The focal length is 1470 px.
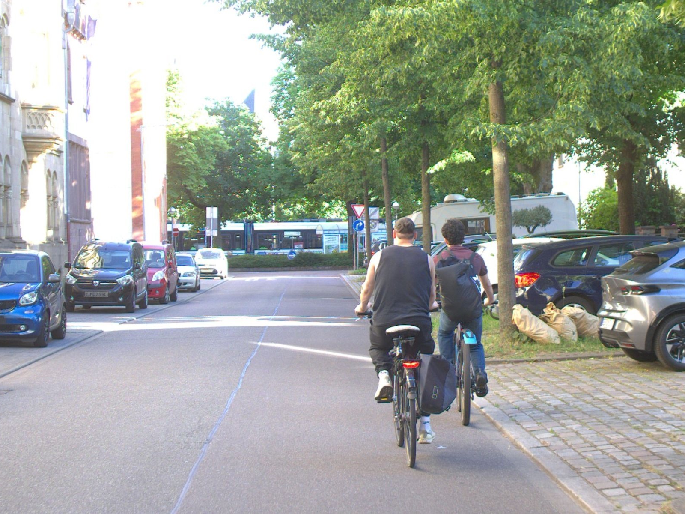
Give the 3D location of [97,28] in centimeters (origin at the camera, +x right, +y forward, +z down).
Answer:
(-854, 5104, -792)

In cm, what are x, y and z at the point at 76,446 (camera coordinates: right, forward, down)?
(-214, 1181, 152)

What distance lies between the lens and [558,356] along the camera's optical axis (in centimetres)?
1895

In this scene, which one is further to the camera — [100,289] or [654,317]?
[100,289]

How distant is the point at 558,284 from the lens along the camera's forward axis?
21.4m

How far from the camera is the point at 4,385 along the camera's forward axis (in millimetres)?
17973

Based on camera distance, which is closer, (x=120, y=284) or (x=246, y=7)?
(x=246, y=7)

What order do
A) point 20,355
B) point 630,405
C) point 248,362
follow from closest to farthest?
point 630,405
point 248,362
point 20,355

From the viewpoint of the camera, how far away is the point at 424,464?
1009 centimetres

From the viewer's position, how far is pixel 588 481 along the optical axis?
976 centimetres

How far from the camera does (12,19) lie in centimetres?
3694

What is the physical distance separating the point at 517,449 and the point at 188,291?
34302mm

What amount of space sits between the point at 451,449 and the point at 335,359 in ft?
33.2

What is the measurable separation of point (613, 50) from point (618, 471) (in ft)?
24.8

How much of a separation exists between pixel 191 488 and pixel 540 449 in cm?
305

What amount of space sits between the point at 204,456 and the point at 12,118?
1051 inches

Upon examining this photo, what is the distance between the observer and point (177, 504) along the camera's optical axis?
9.04 m

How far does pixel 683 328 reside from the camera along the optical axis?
16.0 meters

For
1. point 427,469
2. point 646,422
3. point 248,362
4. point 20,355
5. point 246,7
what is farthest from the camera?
point 20,355

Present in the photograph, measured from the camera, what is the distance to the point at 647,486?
367 inches

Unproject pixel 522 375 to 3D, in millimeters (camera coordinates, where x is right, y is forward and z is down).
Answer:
(2124, 17323, 1384)

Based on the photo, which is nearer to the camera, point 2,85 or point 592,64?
point 592,64

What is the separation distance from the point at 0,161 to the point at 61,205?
10.1 metres
